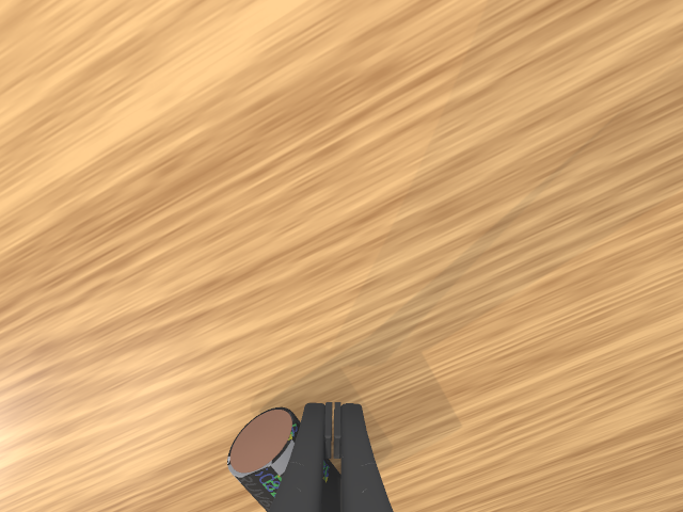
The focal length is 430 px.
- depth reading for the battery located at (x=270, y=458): 13 centimetres.
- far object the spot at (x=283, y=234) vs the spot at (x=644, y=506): The spot at (x=644, y=506).
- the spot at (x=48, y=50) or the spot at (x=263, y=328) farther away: The spot at (x=263, y=328).
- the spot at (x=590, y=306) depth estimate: 14 centimetres.
